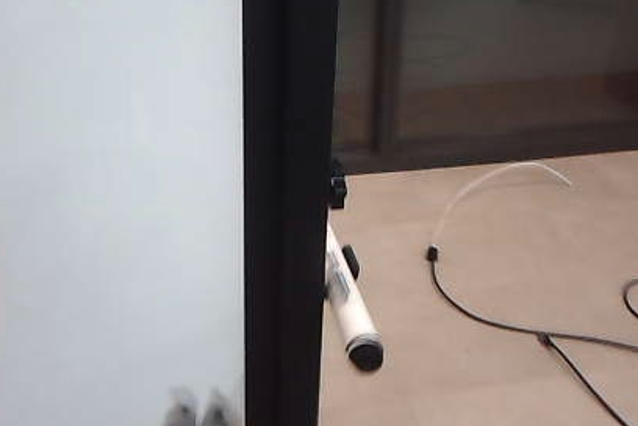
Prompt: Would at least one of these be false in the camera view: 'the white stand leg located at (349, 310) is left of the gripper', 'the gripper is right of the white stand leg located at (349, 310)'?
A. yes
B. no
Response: A

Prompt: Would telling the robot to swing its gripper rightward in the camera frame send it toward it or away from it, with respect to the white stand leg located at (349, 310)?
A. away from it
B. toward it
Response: B

